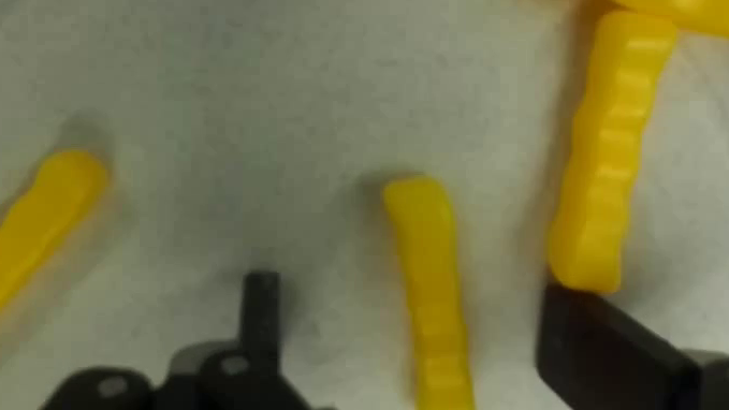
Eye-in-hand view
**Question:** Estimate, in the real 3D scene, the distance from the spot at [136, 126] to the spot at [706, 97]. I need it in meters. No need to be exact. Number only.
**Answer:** 0.11

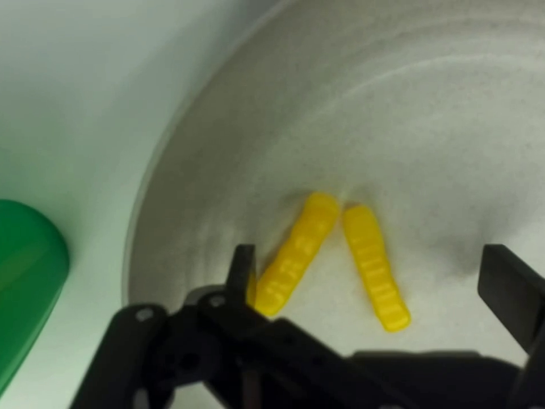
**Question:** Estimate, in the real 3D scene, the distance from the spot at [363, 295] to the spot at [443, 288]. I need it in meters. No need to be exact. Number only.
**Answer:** 0.03

